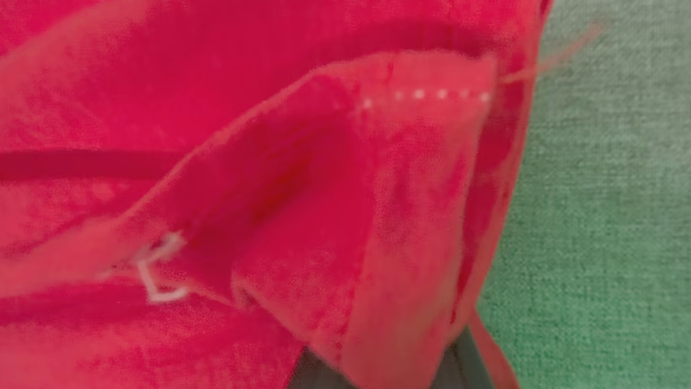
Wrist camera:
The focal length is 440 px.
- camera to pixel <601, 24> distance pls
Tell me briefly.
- 7.4 centimeters.
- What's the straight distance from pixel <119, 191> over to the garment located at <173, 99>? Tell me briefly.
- ~2.5 centimeters
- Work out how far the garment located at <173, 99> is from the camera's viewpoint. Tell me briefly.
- 9.7 centimeters from the camera.
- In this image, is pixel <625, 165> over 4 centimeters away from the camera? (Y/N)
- Y
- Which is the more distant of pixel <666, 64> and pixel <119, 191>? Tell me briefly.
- It would be pixel <119, 191>.
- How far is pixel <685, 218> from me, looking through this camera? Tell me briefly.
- Estimated at 7.9 centimeters.
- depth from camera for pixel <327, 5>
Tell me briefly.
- Close to 8.5 centimeters.
